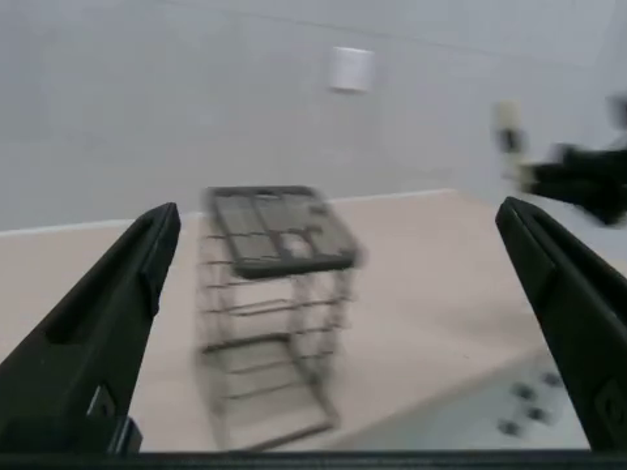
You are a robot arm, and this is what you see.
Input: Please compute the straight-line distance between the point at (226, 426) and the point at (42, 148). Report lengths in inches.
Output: 22.0 inches.
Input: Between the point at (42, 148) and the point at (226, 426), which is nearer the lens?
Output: The point at (226, 426).
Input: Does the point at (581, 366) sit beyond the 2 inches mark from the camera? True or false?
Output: True.
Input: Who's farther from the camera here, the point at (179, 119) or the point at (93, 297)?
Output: The point at (179, 119).
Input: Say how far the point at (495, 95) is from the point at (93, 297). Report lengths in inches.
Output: 53.5 inches.
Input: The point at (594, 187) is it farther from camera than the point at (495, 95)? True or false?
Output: False.
